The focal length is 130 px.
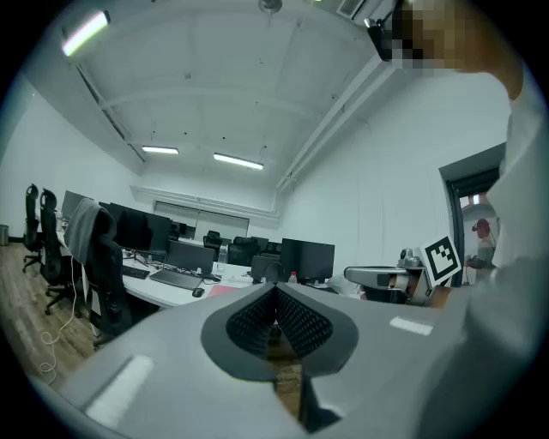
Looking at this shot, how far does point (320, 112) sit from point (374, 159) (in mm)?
1444

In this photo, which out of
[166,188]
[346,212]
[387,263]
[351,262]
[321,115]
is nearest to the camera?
[387,263]

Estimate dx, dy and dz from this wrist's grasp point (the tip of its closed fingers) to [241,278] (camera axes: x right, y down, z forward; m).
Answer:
(-0.317, 0.528, 1.063)

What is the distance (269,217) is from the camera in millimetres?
4381

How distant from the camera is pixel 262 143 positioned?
2.972 m

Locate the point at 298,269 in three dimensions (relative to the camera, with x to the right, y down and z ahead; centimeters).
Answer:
(23.5, 48.7, 116.9)

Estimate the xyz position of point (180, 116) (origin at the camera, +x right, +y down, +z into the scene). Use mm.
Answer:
(-2147, -2376, 2139)

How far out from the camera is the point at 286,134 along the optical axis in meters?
2.594

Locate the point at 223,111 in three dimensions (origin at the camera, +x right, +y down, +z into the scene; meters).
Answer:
(-1.035, -2.219, 2.141)

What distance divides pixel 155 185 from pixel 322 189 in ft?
17.071

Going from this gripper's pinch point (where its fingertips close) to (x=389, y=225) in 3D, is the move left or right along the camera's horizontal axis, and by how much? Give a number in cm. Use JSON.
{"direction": "right", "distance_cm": 104.3}

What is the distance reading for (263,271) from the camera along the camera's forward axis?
1.192 m

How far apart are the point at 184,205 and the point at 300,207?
3899 mm

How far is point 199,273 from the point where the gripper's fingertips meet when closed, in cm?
126.0

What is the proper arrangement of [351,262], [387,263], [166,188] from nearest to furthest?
[387,263]
[351,262]
[166,188]

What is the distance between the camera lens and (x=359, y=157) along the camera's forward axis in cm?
139.7

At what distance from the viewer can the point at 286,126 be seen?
7.855 feet

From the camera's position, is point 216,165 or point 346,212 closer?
point 346,212

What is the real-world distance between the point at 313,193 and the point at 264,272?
6.161ft

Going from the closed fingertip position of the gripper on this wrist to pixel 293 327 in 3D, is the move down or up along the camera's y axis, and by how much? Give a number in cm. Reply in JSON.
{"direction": "down", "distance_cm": 2.7}

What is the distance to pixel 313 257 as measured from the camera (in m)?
1.228

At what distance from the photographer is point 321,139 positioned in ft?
6.295

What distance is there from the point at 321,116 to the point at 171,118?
3.401m

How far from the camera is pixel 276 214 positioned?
429.9 centimetres

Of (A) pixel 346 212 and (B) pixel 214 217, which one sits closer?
(A) pixel 346 212

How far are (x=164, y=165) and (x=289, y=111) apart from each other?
4.554 metres

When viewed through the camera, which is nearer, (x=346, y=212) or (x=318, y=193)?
(x=346, y=212)
